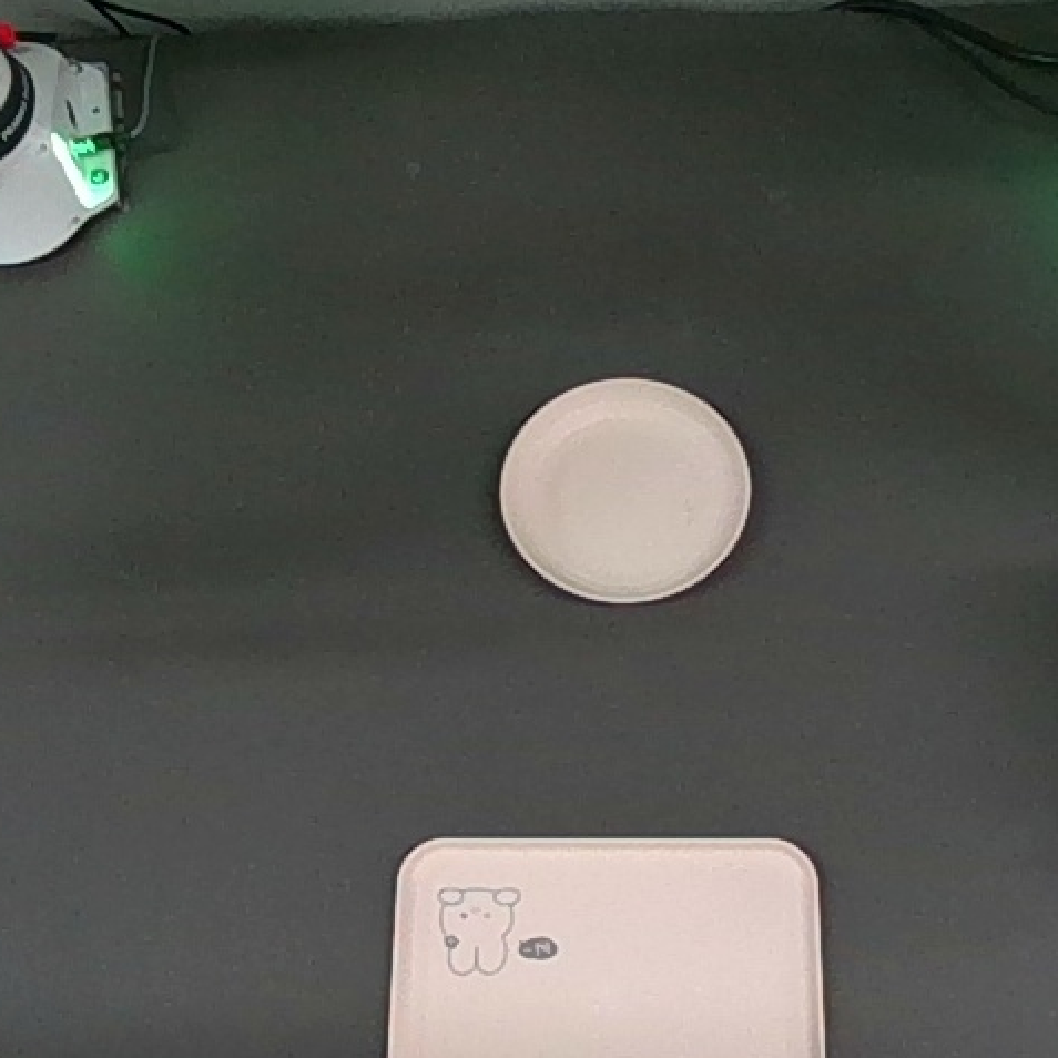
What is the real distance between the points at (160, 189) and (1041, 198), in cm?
77.3
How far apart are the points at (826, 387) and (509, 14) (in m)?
0.474
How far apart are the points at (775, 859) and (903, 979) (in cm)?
12.2
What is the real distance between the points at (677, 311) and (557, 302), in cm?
10.1
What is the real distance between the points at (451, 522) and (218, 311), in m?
0.290
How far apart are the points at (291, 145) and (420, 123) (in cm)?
11.8
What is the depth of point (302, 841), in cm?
107.6
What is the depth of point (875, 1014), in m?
1.015
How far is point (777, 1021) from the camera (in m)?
1.014
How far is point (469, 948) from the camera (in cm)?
104.0
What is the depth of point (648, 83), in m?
1.297
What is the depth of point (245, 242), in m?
1.265
